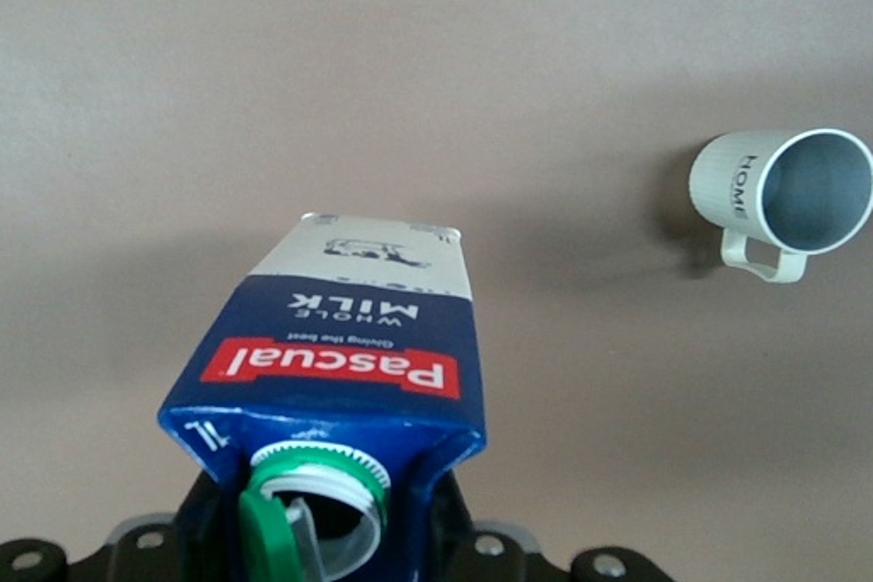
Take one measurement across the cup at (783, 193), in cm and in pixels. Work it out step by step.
Actual size ≈ 10.5 cm
Edges: (782, 132), (786, 283)
Size in the image = √((786 − 782)² + (283 − 132)²) = 151 px
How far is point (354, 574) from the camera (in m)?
0.137
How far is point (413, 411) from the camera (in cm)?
13.1
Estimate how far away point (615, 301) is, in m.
0.543
